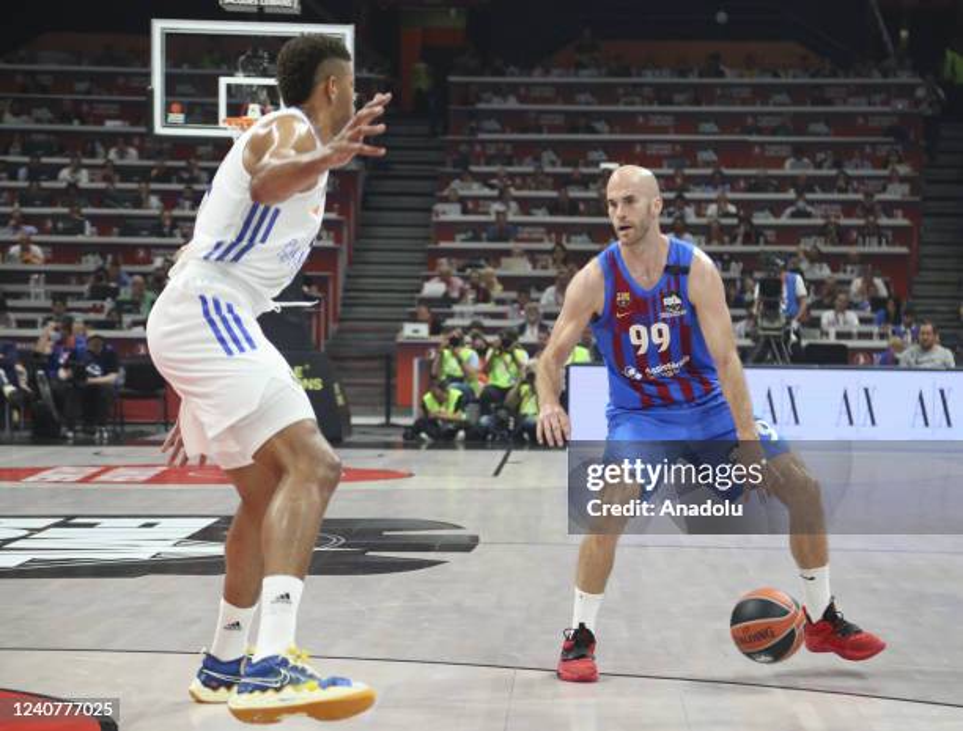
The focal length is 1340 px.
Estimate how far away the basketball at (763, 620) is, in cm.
475.0
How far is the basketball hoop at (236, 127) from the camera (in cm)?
1360.2
